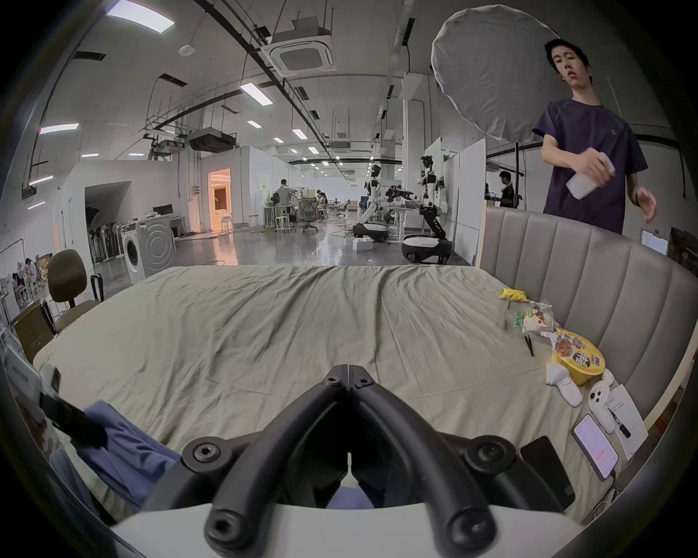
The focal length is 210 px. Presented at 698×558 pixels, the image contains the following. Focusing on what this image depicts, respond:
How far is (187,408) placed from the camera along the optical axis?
24.7 centimetres

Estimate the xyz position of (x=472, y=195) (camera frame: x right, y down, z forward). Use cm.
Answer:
(173.6, -118.7, 243.1)

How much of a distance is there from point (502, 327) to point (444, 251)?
2.35 metres

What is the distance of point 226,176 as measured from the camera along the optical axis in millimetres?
6046

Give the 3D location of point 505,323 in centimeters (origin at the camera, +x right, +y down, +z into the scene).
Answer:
(48.3, 13.6, 51.2)

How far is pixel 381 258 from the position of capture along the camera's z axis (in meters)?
3.08

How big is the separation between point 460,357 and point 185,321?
771 mm

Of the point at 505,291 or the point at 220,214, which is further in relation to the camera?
the point at 220,214

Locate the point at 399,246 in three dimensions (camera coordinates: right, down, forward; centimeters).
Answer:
(95.0, -62.7, 380.0)

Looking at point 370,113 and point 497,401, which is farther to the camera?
point 370,113

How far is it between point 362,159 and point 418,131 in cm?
230.9

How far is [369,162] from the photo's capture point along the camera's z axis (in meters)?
6.51

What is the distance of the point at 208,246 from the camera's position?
4.30 m

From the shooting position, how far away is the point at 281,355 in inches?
16.56

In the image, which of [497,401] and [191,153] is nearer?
[497,401]

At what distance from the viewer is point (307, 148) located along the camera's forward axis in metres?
6.71

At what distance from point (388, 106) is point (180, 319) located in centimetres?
775.9

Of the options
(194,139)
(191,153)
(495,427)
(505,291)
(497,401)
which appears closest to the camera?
(495,427)

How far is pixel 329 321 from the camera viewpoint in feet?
1.84

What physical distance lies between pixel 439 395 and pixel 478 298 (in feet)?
1.63

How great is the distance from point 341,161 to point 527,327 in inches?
293.78

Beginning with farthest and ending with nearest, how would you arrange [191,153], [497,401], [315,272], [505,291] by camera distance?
[191,153] → [315,272] → [505,291] → [497,401]

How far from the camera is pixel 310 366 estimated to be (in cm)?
39.9
